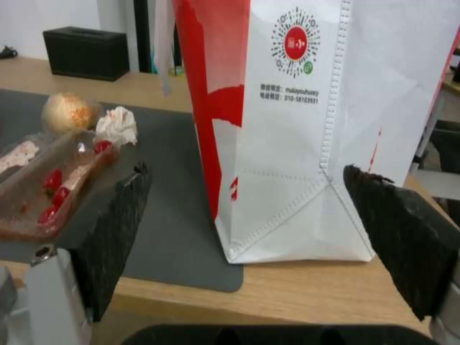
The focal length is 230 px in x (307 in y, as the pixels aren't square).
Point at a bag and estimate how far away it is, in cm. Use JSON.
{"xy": [309, 87], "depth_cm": 22.4}
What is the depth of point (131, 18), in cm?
96.9
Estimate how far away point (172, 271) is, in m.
0.28
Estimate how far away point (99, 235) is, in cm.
8.3
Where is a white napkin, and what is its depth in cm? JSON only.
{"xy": [117, 127], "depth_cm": 47.9}
